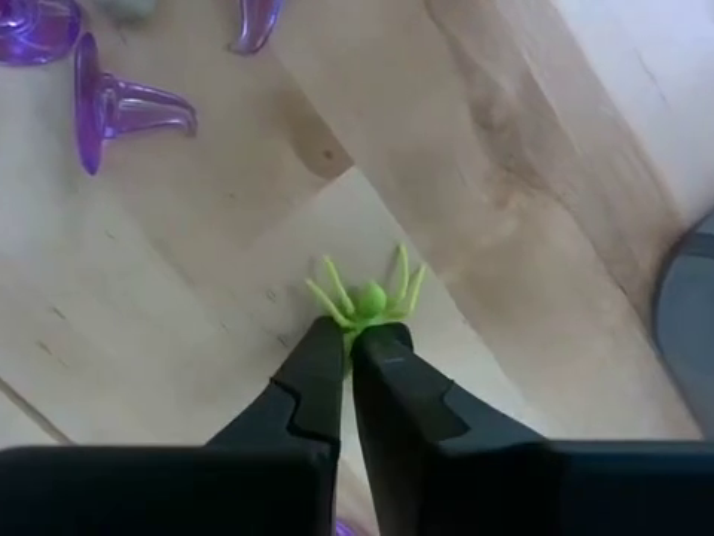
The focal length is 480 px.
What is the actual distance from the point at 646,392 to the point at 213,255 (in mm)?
118

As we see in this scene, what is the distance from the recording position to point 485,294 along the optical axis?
0.116 metres

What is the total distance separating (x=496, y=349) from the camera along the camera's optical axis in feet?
0.395

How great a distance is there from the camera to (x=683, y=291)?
0.121 metres

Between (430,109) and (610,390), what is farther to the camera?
(610,390)

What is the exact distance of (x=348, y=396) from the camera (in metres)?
0.105

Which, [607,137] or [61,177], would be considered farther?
[607,137]

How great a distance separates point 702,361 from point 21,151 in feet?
0.495

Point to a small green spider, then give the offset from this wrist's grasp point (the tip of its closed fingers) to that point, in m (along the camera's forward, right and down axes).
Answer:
(366, 297), offset (-0.003, 0.002, -0.012)

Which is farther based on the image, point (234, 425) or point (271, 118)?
point (271, 118)

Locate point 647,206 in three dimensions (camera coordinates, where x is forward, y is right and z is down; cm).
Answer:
(12.4, 7.0, -1.5)

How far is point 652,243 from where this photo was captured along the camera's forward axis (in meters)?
0.126

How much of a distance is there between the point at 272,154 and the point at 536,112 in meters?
0.059

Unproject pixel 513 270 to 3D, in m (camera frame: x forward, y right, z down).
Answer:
(0.117, 0.036, 0.000)

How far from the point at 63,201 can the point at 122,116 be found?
2.0 centimetres

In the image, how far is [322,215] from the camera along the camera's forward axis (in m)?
0.102

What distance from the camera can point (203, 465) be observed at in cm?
3.3

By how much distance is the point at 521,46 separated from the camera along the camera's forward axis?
10.7cm
